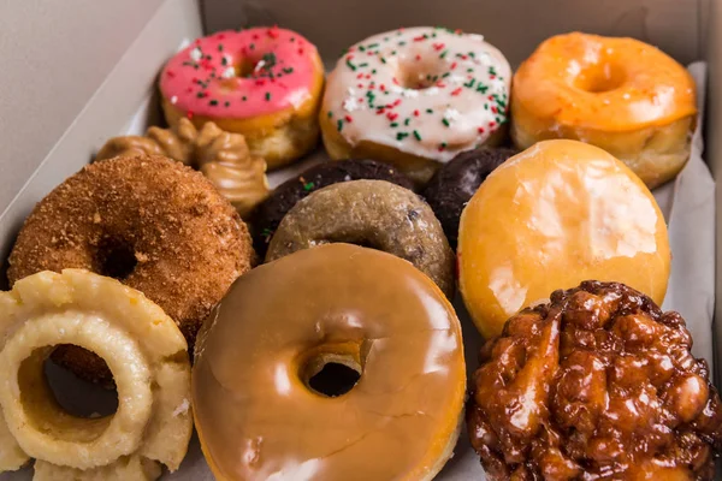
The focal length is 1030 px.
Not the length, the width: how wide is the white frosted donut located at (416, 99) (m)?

~0.094 m

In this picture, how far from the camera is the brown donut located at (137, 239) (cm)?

~41.5 cm

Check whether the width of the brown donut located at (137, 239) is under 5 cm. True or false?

false

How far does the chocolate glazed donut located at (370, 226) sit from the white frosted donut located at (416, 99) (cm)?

~10.3 cm

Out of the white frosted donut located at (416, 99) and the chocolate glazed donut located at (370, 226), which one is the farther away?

the white frosted donut

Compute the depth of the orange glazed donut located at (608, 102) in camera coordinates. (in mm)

~474 mm

